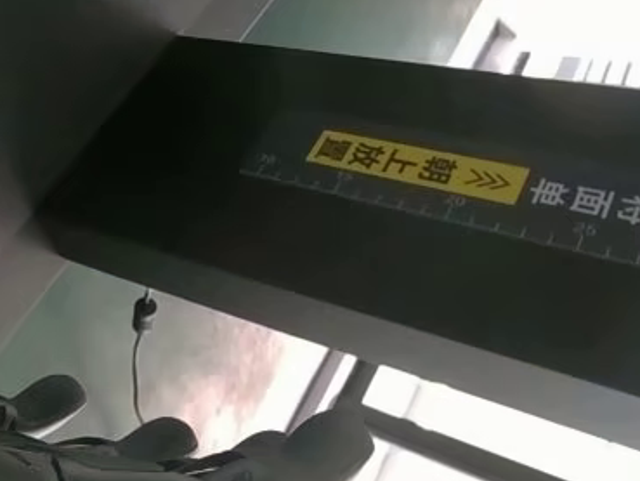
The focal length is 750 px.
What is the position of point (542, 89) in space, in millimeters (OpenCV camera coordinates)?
(97, -68, 363)

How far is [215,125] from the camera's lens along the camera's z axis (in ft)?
1.247

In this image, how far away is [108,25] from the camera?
0.380 meters

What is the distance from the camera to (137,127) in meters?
0.388

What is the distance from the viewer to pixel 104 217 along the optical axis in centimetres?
35.0

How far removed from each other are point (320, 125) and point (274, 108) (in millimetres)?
28

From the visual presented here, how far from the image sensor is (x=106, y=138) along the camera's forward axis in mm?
387

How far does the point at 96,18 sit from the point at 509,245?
0.748ft

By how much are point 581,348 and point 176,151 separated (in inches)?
7.98

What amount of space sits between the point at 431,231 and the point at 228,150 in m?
0.109

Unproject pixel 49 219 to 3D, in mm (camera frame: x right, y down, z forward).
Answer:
(-136, -11, 359)

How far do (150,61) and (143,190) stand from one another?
10.0cm

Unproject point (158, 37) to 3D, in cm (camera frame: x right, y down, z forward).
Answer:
(-9.3, -11.7, 42.2)

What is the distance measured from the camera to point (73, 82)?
0.365 metres

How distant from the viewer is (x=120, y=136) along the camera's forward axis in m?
0.386

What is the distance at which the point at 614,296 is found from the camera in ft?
0.954

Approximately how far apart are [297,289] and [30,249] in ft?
0.487

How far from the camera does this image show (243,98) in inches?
15.36
